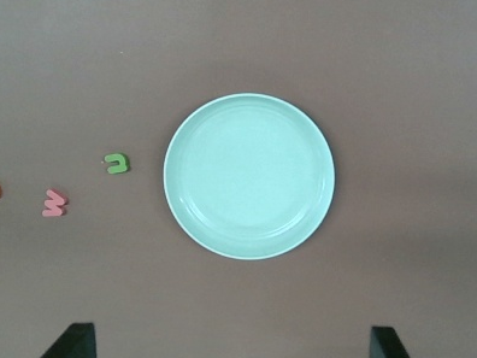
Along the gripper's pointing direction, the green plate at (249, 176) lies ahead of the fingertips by 0.399 m.
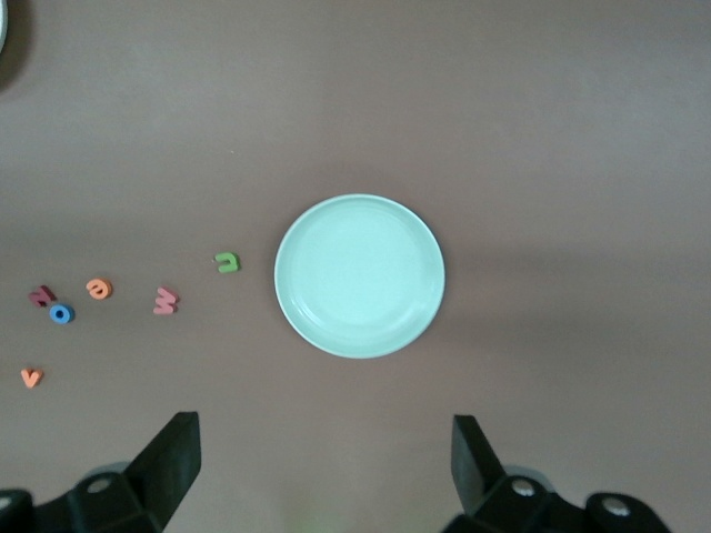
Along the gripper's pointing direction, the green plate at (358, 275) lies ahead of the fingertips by 0.361 m.
